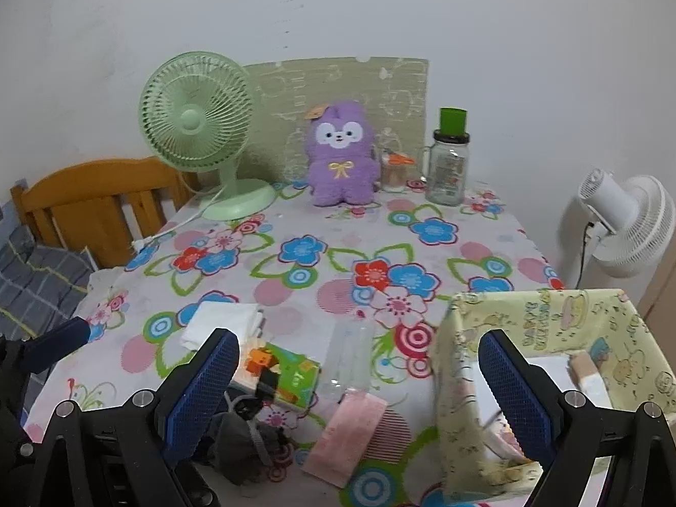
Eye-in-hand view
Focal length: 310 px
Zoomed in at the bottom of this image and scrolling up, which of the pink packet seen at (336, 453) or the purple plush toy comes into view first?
The pink packet.
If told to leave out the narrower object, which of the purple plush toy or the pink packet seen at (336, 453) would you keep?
The purple plush toy.
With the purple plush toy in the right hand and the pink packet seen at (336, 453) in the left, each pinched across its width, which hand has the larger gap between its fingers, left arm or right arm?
Right arm.
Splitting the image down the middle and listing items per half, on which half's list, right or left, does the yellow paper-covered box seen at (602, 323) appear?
Right.
